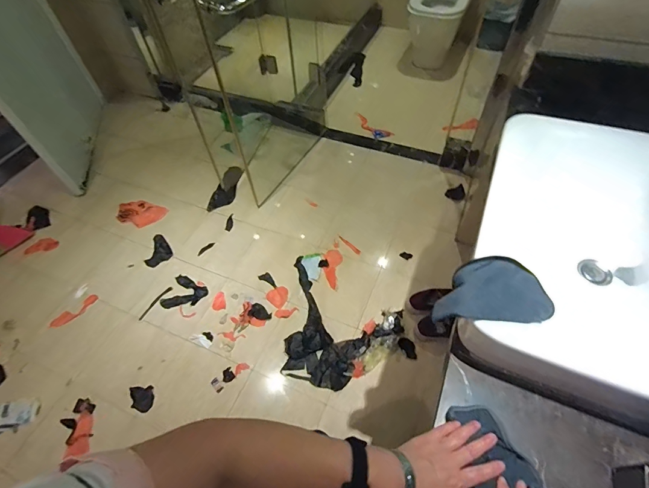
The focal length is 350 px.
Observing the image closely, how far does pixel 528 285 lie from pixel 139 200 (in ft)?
5.895

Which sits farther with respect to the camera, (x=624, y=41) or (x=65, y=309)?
(x=65, y=309)

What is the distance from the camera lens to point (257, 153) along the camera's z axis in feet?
6.753

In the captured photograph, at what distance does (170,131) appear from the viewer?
2.077 metres

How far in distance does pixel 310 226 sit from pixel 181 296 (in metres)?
0.646

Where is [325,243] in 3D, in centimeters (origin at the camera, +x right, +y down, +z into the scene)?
(0.4, -0.1, 161.0)

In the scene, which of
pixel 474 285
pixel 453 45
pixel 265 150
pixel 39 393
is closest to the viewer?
pixel 474 285

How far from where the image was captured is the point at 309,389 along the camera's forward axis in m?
1.256

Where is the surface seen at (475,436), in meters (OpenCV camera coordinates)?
(0.213, 0.272, 0.500)

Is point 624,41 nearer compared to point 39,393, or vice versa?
point 624,41

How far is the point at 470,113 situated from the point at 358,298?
1541mm

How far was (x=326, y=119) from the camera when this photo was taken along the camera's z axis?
208.7 centimetres

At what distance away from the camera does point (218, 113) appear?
2.241m

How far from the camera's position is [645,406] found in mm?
491

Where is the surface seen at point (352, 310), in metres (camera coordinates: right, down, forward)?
(0.113, 0.267, 1.432)

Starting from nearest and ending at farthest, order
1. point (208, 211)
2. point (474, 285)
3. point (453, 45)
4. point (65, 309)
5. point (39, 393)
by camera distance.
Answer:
point (474, 285)
point (39, 393)
point (65, 309)
point (208, 211)
point (453, 45)

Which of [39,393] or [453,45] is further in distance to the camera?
[453,45]

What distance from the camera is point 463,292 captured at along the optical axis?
52.2cm

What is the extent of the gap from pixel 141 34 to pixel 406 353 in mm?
2486

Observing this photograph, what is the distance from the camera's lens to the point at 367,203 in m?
1.762

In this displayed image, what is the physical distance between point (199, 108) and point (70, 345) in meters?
1.481

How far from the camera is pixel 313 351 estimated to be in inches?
52.19

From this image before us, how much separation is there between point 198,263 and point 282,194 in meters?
0.534
